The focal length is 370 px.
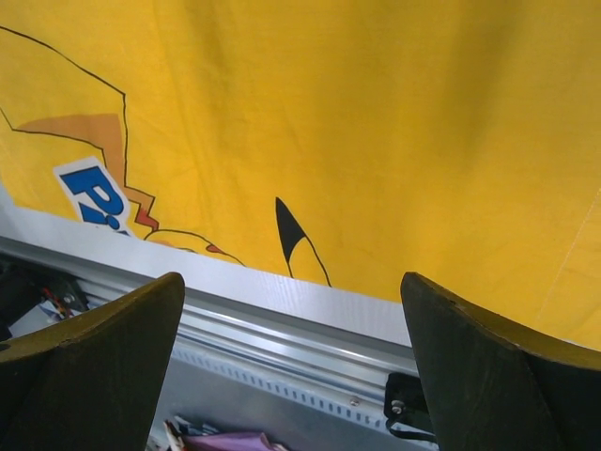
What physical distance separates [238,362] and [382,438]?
0.184m

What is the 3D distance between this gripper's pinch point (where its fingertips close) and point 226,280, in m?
0.209

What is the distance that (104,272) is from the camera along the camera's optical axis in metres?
0.443

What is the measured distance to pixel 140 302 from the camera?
0.355 feet

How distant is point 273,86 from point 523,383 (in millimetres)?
184

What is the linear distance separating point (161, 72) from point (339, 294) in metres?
0.202

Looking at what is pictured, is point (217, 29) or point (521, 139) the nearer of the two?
point (521, 139)

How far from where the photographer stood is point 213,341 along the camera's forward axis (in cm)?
43.0

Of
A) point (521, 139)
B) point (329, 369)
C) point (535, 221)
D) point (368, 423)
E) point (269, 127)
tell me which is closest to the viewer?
point (521, 139)

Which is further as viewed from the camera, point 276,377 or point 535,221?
point 276,377

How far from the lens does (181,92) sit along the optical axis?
0.760 ft

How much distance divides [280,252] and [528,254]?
0.548 ft

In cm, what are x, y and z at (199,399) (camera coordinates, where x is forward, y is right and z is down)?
(55.6, -15.4, 26.0)

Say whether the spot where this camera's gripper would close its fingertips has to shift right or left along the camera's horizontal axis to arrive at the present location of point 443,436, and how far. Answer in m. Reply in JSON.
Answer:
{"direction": "right", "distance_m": 0.046}

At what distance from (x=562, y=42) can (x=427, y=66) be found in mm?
52

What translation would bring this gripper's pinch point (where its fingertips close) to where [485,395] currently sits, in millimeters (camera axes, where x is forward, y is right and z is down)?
(-65, 46, 18)

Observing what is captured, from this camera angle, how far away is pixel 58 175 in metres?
0.346

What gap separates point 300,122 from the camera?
0.700 feet

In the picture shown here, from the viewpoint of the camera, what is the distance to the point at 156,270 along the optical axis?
15.22 inches

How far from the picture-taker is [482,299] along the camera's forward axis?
0.241m

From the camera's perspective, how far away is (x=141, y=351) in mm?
109

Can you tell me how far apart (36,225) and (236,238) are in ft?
0.960

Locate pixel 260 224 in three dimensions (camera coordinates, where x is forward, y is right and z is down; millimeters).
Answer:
(278, -30, -4)

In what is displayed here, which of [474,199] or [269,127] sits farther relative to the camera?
[269,127]

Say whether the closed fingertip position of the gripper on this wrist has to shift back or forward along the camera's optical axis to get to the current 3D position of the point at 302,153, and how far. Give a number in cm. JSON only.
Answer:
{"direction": "forward", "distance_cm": 7.6}

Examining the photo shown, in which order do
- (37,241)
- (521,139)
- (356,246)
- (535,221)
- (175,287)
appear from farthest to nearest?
(37,241), (356,246), (535,221), (521,139), (175,287)

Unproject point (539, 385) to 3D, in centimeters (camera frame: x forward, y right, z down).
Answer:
(6.5, 4.3, 2.8)
